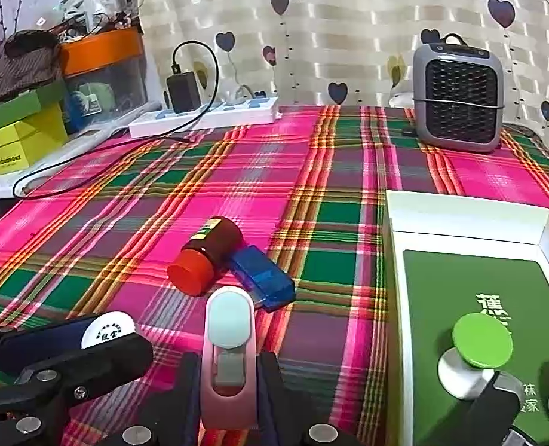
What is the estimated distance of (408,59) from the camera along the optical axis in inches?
25.78

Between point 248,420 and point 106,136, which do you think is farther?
point 106,136

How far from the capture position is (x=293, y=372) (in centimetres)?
18.4

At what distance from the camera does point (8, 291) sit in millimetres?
265

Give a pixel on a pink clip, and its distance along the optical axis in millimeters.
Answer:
(227, 357), 112 millimeters

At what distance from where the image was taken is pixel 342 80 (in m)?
0.714

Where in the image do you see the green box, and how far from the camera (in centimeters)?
(396,288), 17.8 centimeters

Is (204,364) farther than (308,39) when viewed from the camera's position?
No

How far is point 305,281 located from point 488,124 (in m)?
0.330

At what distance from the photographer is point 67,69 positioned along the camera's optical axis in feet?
2.244

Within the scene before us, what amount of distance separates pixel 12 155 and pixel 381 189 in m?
0.659

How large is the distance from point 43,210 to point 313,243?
1.129 ft

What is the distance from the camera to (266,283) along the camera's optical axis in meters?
0.225

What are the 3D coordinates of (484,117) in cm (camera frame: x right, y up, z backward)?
(25.9, 13.5, -38.7)

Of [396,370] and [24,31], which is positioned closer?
[396,370]

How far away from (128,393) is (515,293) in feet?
0.836

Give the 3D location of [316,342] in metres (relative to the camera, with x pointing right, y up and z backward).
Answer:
(0.025, -0.067, -0.200)

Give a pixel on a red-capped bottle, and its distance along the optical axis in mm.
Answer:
(205, 255), 236 mm

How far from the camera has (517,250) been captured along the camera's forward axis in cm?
24.6

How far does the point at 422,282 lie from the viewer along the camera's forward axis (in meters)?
0.228

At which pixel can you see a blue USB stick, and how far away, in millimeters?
(263,280), 227 millimeters
